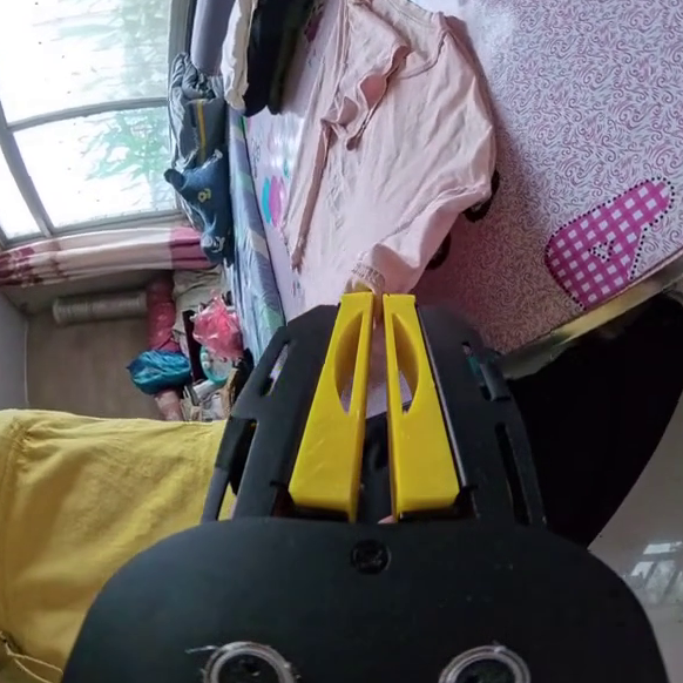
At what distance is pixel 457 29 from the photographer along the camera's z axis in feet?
0.681

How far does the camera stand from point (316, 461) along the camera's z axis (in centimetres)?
7.0

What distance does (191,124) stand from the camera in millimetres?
1164

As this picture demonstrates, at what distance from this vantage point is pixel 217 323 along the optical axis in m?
1.666

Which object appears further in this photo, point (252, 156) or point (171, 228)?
point (171, 228)

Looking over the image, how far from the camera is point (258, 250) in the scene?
985 mm

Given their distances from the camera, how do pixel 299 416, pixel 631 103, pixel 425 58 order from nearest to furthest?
pixel 299 416, pixel 631 103, pixel 425 58

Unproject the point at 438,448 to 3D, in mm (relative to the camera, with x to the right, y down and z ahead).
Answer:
(21, 24, 70)

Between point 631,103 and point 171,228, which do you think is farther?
point 171,228

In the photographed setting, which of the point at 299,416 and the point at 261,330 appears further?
the point at 261,330

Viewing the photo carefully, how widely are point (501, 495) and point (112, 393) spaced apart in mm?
3090

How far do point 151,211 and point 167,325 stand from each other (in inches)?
37.49

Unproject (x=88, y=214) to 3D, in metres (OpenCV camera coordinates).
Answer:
(-2.180, -0.995, 2.228)

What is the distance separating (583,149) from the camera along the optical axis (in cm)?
16.0

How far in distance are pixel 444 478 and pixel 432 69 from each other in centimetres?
34.7

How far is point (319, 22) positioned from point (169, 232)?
91.80 inches

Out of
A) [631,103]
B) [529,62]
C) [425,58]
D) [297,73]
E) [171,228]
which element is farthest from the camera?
[171,228]

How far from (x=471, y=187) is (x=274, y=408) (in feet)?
0.791

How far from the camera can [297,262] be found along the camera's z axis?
27.47 inches

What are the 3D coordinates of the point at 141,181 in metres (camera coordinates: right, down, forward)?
(-1.701, -1.269, 2.283)

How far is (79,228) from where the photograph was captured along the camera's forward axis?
215.2 centimetres

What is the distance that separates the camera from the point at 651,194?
0.129m

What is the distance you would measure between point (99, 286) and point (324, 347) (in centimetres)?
337.0
